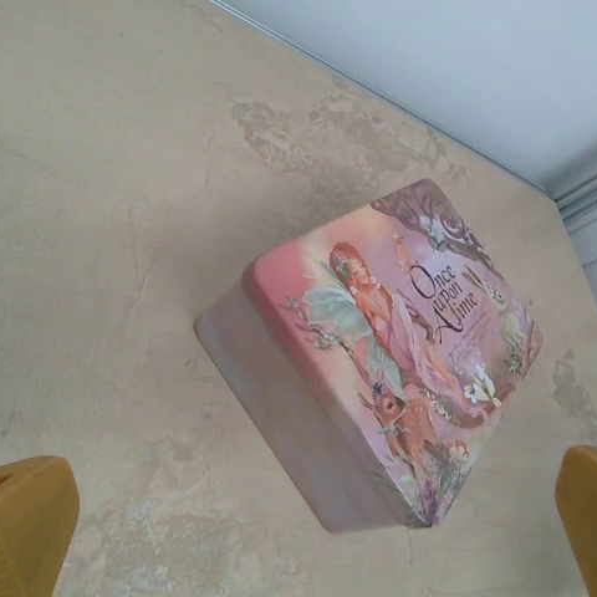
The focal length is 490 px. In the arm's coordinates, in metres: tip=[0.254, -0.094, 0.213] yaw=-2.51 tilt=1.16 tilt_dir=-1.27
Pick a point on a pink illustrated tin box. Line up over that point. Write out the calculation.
Pink illustrated tin box: pixel (387, 361)
Going straight down, the gripper lands at: (63, 557)
Error right in the image ≈ 0.139 m
Error up in the image ≈ 0.108 m
Image right, in the arm's axes = (cos(yaw), sin(yaw)) = (cos(-2.51), sin(-2.51)) = (-0.807, -0.590)
Image up, in the arm's axes = (-sin(yaw), cos(yaw)) = (0.590, -0.807)
Move = error right · image right + error up · image up = 0.139 · (-0.807, -0.590) + 0.108 · (0.590, -0.807) = (-0.048, -0.169) m
New position = tip + move = (0.254, -0.094) + (-0.048, -0.169) = (0.206, -0.263) m
Length of the move = √((-0.048)² + (-0.169)²) = 0.176 m
Lined up to begin with (within 0.02 m)? 0.176 ≥ 0.02, so no
